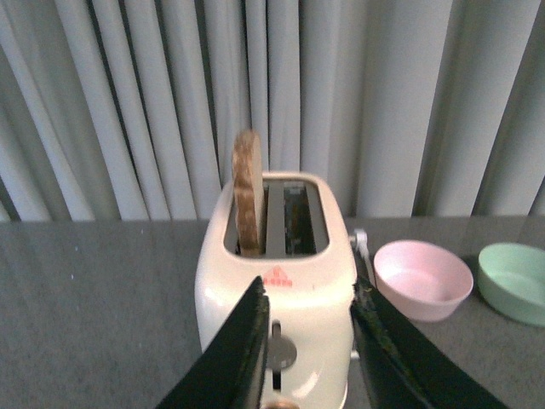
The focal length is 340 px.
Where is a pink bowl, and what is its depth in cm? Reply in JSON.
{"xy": [422, 279], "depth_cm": 46.7}
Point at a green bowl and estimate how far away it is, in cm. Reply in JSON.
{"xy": [512, 267], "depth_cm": 47.1}
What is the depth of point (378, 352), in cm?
7.7
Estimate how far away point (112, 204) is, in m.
0.623
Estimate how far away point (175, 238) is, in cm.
56.3
